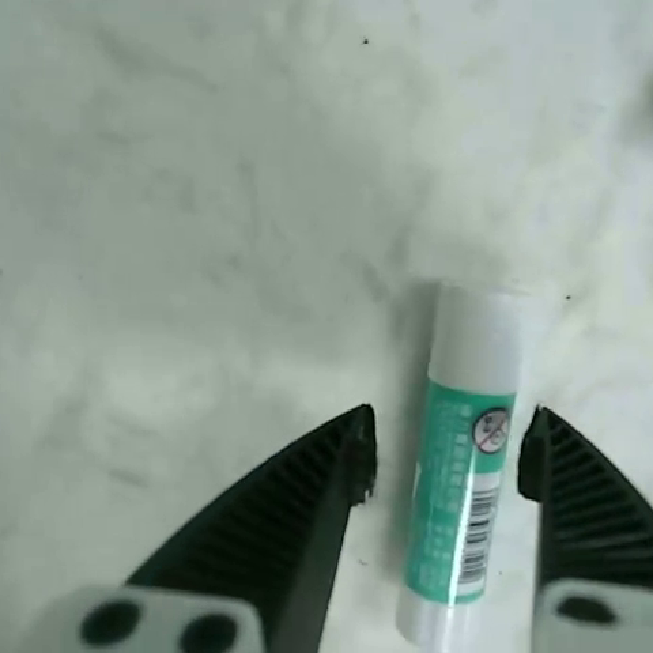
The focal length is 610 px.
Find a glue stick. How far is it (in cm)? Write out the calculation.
Location: (475, 361)
Edge pixels: (418, 465), (499, 476)
Size in the image = sqrt((499 - 418)^2 + (476 - 465)^2) = 82 px
True size: about 1.9 cm
Distance from the camera = focal length * true size / size in the image = 610 * 1.9 / 82 = 14.1 cm
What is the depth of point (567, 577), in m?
0.083
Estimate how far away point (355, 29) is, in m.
0.137
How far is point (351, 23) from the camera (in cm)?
13.6
